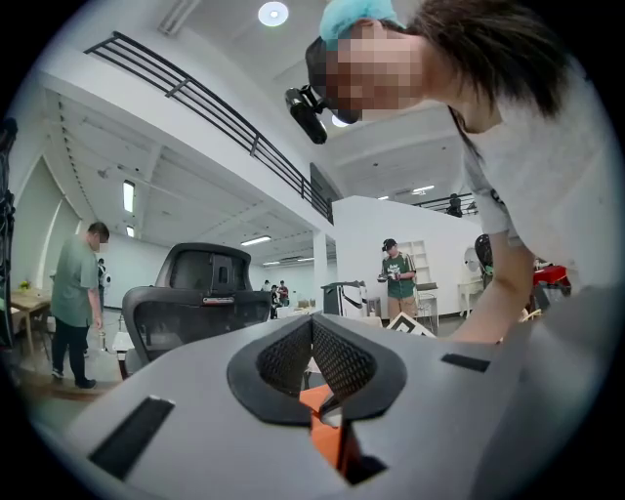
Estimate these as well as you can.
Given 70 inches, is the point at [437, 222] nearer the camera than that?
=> no
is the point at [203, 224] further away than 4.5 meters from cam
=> no
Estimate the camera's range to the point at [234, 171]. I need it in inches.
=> I'd estimate 61.4 inches.
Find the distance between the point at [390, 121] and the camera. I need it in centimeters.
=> Roughly 273.6 centimeters from the viewpoint.
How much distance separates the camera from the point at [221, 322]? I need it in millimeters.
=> 406 millimeters, roughly.
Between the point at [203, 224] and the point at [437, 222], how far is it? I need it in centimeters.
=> It comes to 548.7 centimeters.
